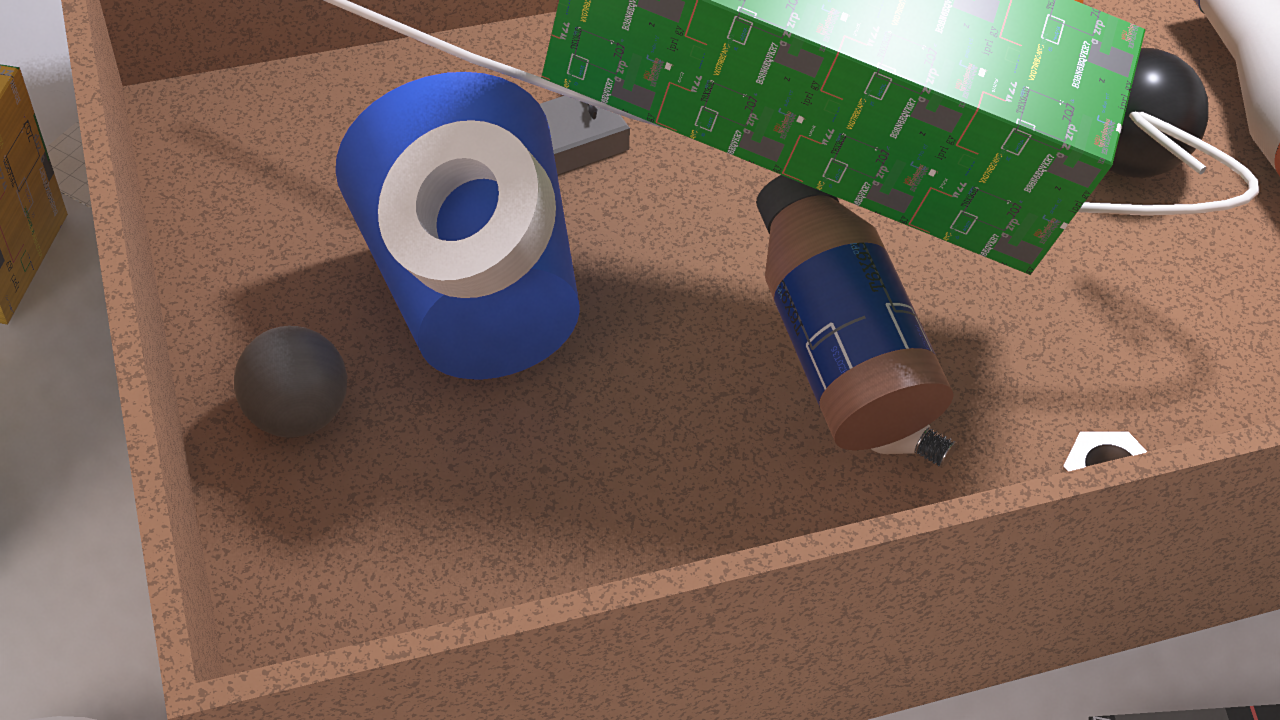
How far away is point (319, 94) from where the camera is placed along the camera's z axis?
2.628 feet

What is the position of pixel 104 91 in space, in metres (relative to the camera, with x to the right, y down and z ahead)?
(-0.200, -0.101, 0.654)

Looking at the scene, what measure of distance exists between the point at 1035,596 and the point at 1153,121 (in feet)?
0.745

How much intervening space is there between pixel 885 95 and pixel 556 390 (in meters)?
0.185

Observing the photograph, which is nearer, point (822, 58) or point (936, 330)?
point (822, 58)

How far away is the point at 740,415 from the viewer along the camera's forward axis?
27.30 inches

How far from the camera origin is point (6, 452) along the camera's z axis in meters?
0.675

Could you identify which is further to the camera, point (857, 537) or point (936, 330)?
point (936, 330)

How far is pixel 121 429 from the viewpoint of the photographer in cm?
68.4

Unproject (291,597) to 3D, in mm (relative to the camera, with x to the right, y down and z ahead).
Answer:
(-127, 86, 635)

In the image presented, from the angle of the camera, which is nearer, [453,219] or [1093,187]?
[1093,187]

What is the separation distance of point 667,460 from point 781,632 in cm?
14.6

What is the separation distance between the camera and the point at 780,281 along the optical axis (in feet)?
2.151

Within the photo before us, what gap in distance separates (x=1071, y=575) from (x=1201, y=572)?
0.059 metres

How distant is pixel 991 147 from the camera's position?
0.603m

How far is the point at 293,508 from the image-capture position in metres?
0.659

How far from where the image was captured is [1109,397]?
2.312 feet
